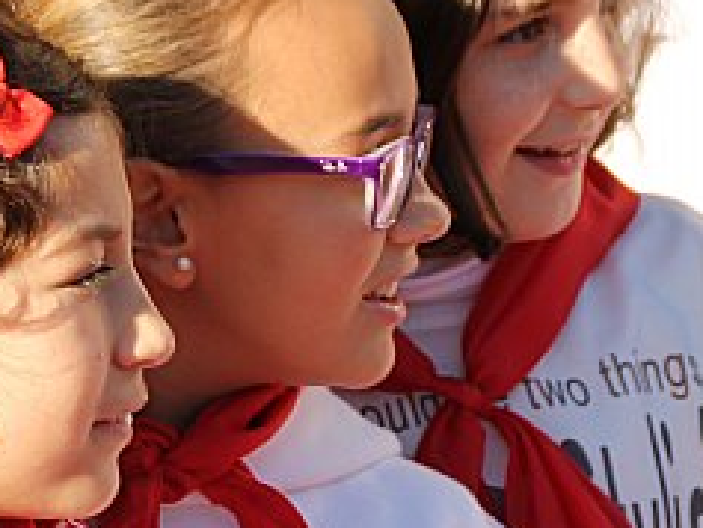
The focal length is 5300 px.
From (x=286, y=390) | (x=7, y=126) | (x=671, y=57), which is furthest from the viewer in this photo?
(x=671, y=57)

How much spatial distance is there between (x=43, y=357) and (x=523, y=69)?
3.62ft

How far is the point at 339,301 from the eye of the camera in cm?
444

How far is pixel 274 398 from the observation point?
14.8ft

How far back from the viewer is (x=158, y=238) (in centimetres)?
449

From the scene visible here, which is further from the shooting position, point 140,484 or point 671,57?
point 671,57

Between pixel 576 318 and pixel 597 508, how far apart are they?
0.95ft

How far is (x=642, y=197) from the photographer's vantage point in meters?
5.24

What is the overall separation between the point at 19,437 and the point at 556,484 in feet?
3.32

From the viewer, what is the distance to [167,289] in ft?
14.8

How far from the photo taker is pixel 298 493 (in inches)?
178

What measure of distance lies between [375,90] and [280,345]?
0.23 m

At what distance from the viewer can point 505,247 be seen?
497 centimetres

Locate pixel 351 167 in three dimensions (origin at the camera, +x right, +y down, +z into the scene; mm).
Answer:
(0, -80, 4391)

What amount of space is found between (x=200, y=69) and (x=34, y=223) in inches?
23.7

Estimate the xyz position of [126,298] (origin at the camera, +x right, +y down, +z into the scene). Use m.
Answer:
(-0.17, 0.03, 3.94)

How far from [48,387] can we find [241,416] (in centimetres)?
62

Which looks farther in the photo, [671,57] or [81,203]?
[671,57]

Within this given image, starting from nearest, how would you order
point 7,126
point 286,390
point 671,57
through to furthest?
point 7,126
point 286,390
point 671,57

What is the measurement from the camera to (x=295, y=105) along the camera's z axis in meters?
4.43

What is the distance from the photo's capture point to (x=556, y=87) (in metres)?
4.84

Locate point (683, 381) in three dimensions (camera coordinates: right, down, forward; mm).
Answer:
(311, 110, 4972)

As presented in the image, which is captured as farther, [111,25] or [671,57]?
[671,57]
